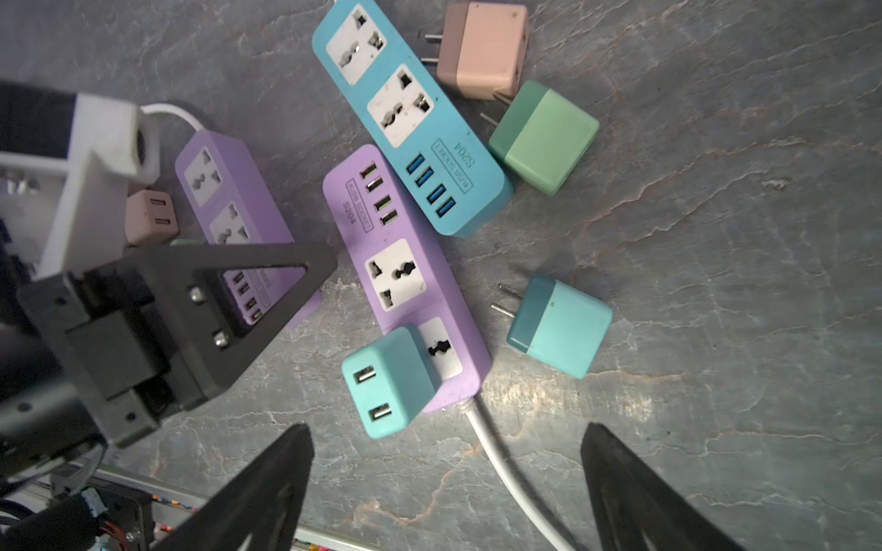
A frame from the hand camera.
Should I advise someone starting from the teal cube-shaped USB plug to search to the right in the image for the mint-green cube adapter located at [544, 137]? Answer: Yes
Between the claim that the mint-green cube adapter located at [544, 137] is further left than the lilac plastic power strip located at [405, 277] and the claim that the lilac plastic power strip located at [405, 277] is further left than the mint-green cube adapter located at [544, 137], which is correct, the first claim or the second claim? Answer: The second claim
